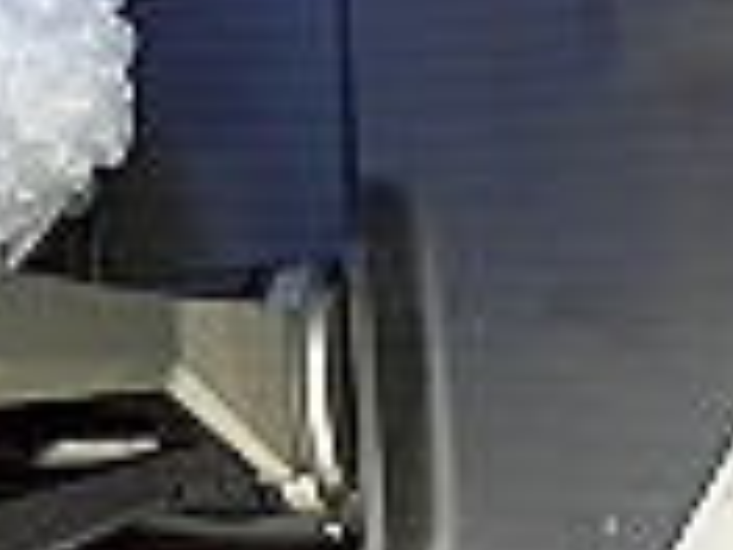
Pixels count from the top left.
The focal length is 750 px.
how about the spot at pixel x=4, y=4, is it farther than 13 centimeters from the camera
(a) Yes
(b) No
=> (a) Yes
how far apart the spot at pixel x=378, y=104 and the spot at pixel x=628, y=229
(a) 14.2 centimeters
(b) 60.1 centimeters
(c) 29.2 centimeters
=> (a) 14.2 centimeters
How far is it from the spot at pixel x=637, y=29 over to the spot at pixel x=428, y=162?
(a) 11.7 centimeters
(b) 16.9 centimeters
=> (a) 11.7 centimeters
